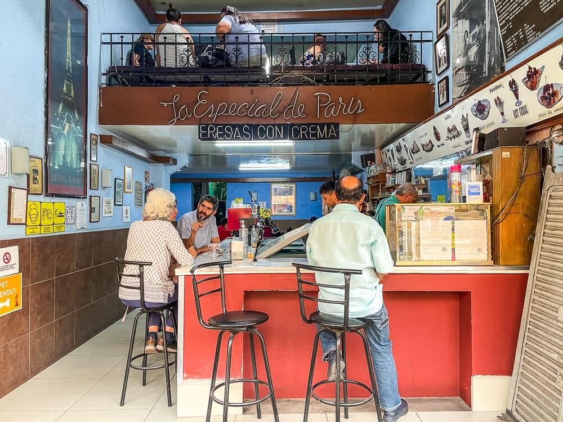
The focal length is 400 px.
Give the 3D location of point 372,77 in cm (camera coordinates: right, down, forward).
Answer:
(136, -200, 597)

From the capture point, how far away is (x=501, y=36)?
148 inches

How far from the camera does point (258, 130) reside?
222 inches

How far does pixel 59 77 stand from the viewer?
4.35 metres

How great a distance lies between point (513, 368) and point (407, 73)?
4.20 m

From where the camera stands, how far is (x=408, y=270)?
3057mm

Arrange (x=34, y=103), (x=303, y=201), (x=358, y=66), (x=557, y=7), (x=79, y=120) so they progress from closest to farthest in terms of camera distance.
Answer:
(x=557, y=7), (x=34, y=103), (x=79, y=120), (x=358, y=66), (x=303, y=201)

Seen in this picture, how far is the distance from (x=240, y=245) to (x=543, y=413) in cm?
238

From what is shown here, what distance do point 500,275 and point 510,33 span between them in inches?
85.7

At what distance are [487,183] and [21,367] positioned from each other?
4440 millimetres

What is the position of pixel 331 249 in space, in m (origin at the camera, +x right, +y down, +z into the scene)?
(0.32, 0.25, 2.59)

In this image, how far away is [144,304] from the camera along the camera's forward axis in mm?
3143

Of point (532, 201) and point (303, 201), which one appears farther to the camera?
point (303, 201)

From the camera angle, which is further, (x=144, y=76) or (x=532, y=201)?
(x=144, y=76)

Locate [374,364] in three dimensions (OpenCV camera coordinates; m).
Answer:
(0.66, 1.09, 2.84)

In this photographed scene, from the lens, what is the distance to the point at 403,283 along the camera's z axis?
10.2ft

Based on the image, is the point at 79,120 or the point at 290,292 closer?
the point at 290,292

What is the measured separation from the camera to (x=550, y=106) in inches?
110

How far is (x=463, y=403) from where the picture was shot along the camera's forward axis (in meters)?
3.17

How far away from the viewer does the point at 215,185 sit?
13648 millimetres

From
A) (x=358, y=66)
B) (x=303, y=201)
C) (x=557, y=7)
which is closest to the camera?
(x=557, y=7)

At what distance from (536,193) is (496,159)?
16.0 inches

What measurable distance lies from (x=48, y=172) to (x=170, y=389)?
99.5 inches
